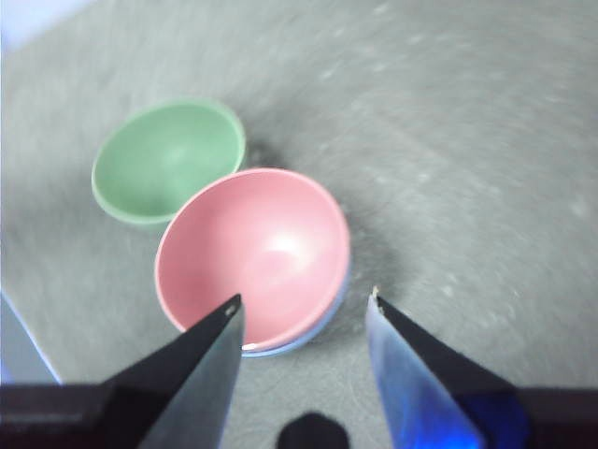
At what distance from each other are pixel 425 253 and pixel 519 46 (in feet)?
0.99

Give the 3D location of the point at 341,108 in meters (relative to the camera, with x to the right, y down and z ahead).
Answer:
(0.041, -0.134, 0.495)

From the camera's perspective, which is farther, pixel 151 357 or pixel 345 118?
pixel 345 118

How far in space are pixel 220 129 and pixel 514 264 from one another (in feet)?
1.02

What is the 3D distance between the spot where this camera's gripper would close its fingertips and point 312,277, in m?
0.23

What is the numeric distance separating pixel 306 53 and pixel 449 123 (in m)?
0.21

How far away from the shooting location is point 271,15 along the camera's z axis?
60.1cm

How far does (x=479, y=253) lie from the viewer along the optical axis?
15.15 inches

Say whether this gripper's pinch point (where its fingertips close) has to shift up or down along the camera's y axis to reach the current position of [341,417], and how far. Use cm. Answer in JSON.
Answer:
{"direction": "down", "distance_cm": 12.8}

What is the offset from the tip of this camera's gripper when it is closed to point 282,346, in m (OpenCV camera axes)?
(-0.016, 0.060, 0.159)

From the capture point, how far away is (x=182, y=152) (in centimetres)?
47.1

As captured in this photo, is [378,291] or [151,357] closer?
[151,357]

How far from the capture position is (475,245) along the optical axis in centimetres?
39.0

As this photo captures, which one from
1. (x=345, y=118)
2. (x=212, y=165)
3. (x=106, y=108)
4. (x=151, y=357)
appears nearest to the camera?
(x=151, y=357)

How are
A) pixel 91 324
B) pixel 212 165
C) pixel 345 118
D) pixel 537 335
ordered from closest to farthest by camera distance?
pixel 537 335, pixel 91 324, pixel 212 165, pixel 345 118

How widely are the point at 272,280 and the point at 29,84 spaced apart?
1.588ft

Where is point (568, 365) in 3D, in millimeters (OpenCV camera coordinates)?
(205, 111, 331)

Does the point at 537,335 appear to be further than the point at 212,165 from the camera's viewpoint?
No

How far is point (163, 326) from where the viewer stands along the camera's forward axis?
390 mm

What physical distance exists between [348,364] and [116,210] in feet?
0.81

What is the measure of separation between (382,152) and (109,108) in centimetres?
35.7

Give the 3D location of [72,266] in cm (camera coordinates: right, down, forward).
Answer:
(-24.0, 4.4, 43.4)

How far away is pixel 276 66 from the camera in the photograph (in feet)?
1.79

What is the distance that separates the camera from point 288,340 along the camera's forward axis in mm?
285

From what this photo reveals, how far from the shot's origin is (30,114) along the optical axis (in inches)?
22.12

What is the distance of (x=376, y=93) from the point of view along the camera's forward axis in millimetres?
501

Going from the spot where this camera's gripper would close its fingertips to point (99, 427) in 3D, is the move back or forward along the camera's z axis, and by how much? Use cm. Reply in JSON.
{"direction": "back", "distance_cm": 8.1}
